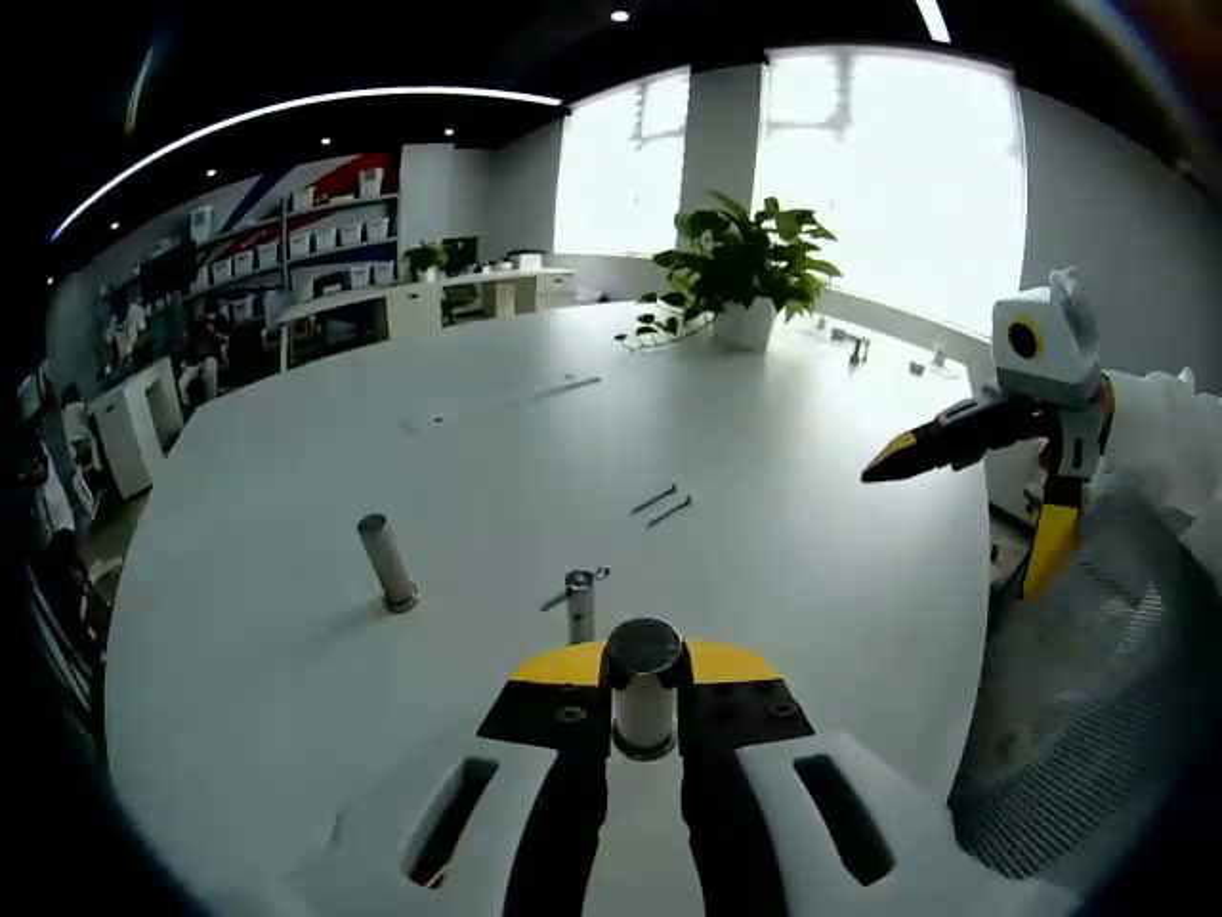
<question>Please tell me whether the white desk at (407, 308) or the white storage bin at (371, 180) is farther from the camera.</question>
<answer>the white storage bin</answer>
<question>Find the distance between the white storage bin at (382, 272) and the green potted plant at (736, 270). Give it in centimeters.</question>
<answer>approximately 497.7 centimetres</answer>
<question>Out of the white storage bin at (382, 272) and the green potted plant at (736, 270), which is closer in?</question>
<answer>the green potted plant</answer>
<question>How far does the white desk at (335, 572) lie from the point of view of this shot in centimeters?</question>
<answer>approximately 23.2 centimetres</answer>
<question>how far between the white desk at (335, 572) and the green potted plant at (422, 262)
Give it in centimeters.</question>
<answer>approximately 332.2 centimetres</answer>
